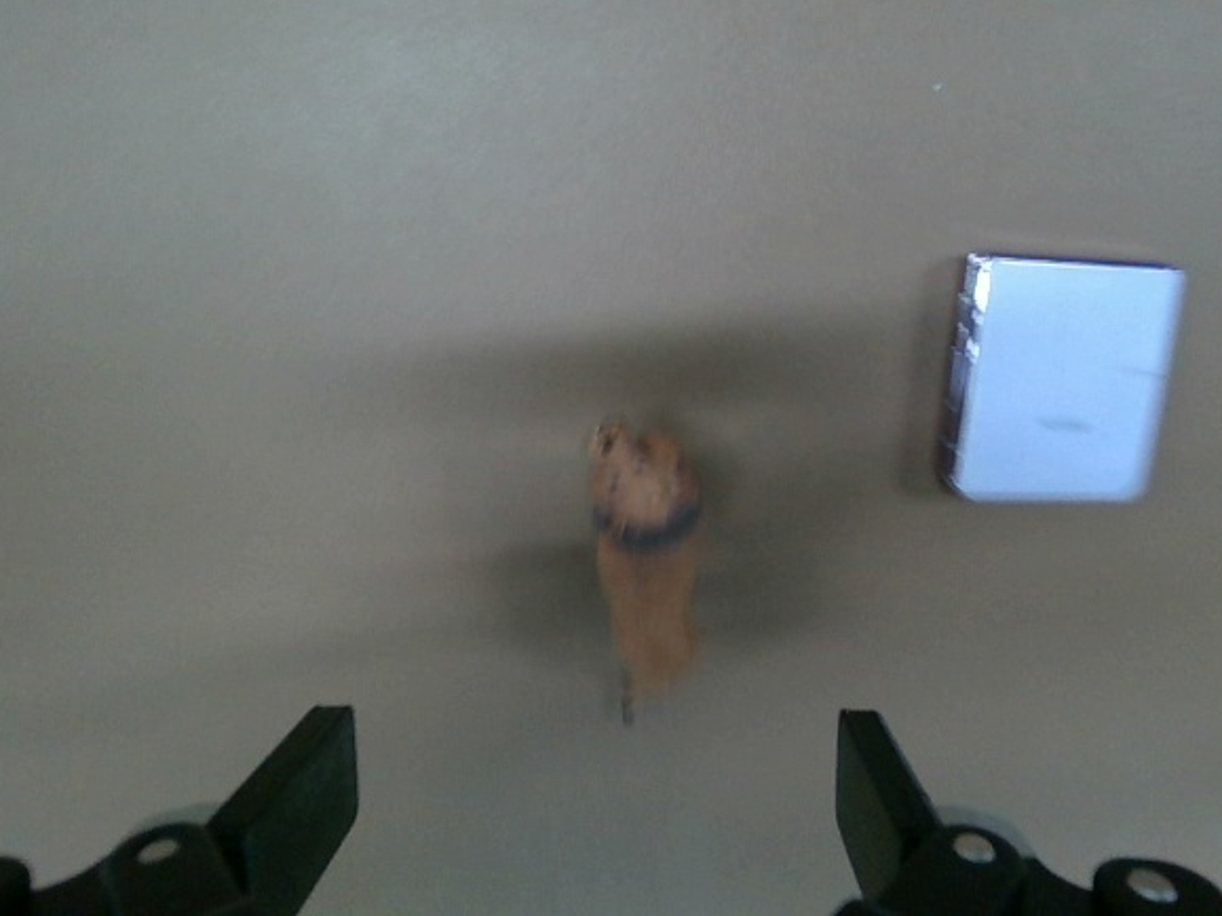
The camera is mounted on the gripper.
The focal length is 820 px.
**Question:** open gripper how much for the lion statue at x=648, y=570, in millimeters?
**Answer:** It measures about 30 mm.

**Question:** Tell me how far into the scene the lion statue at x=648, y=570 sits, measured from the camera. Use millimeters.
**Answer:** About 239 mm from the camera.

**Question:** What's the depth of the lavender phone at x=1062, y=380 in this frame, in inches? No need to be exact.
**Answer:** 11 in from the camera.

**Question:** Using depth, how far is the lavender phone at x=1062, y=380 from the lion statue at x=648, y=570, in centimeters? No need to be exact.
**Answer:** About 15 cm apart.

